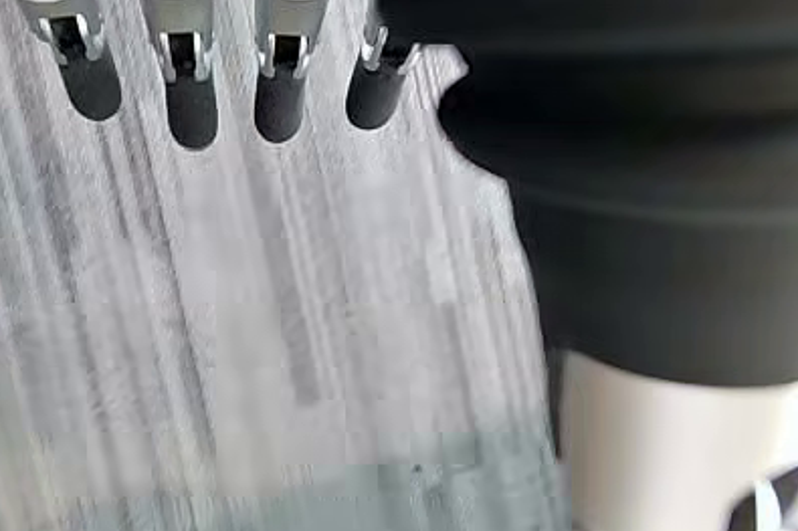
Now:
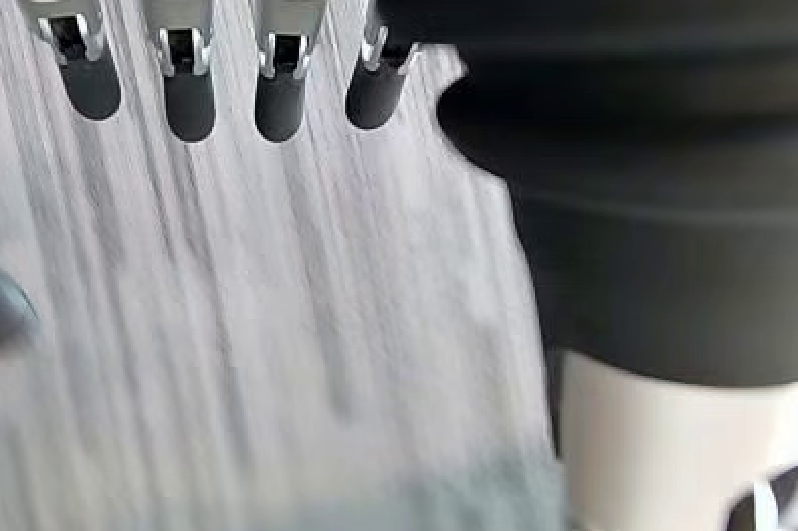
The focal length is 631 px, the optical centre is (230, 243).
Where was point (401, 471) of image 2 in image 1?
[365, 449]
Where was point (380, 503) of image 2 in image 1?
[344, 482]
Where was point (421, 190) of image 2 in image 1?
[386, 165]
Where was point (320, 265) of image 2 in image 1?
[283, 241]
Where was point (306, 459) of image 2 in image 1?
[269, 440]
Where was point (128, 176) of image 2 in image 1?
[81, 148]
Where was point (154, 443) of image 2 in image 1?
[112, 426]
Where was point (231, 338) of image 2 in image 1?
[191, 317]
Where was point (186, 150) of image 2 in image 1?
[144, 121]
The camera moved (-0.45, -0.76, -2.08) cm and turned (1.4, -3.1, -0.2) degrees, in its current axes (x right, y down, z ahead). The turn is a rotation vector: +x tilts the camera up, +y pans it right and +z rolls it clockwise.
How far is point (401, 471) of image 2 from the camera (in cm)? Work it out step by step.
Same point in image 1: (365, 449)
Lens distortion: small
Corrected for the turn = (365, 449) rotated by (-1.4, 3.1, 0.2) degrees = (402, 470)
Disparity in x = 402 - 401 = 1 px, too small to triangulate
Depth by eye ~ 59.0 cm
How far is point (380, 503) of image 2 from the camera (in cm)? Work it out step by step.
Same point in image 1: (344, 482)
Lens distortion: small
Corrected for the turn = (344, 482) rotated by (-1.4, 3.1, 0.2) degrees = (380, 503)
Disparity in x = 380 - 380 = 0 px, too small to triangulate
Depth by eye ~ 58.5 cm
